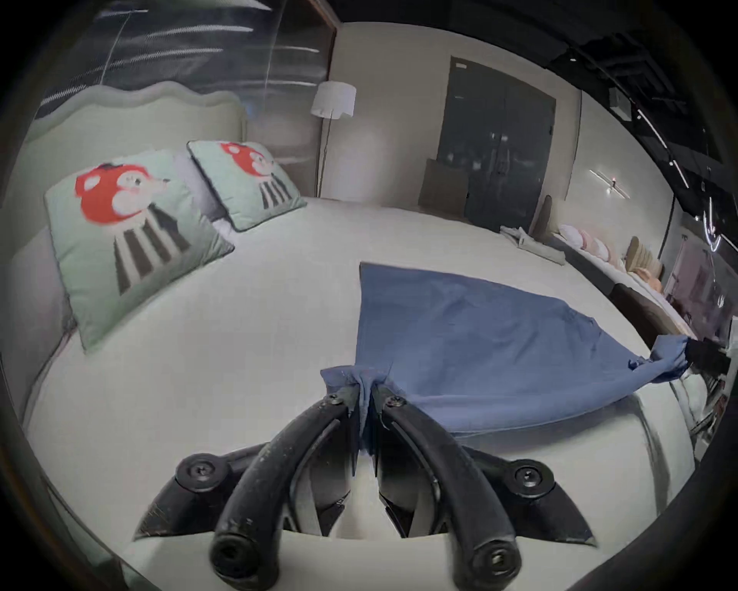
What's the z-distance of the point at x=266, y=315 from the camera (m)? roughly 0.302 meters
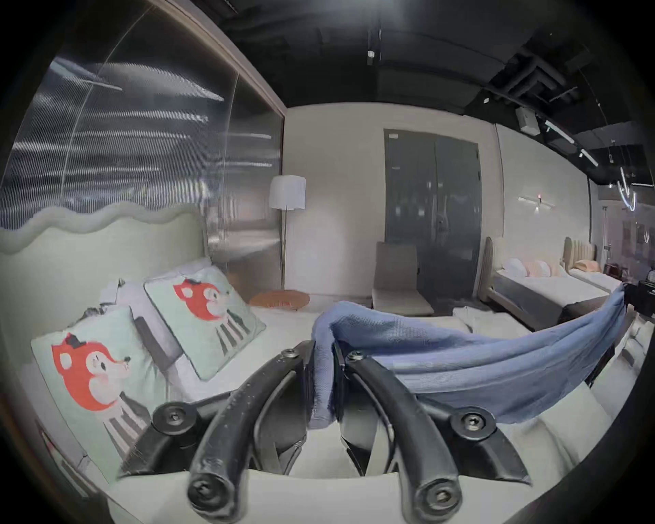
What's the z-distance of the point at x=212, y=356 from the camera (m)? roughly 0.553 meters
